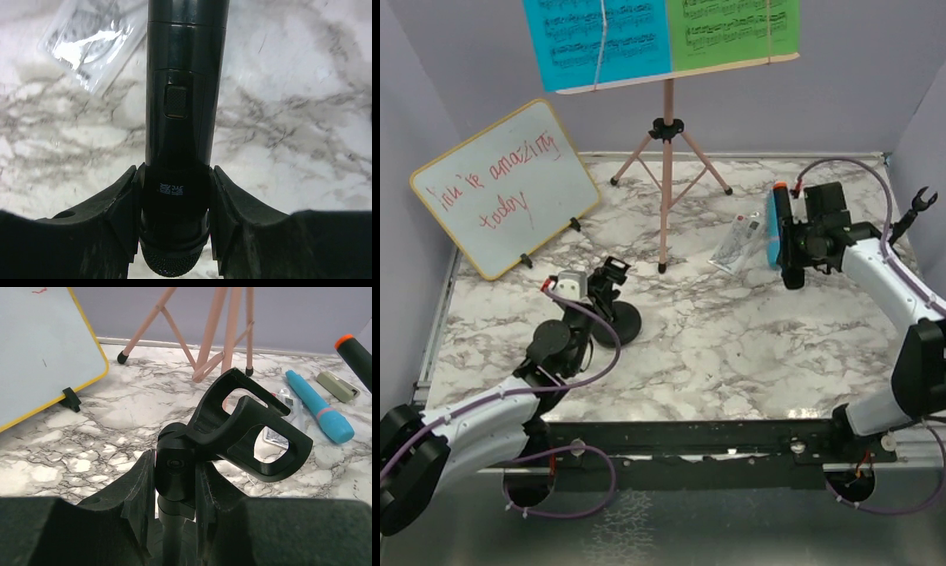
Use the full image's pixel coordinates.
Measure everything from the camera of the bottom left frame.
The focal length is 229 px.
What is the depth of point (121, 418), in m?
0.384
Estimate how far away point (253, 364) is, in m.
0.614
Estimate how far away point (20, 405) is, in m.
0.311
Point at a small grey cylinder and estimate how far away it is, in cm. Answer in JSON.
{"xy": [338, 385], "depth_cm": 57.0}
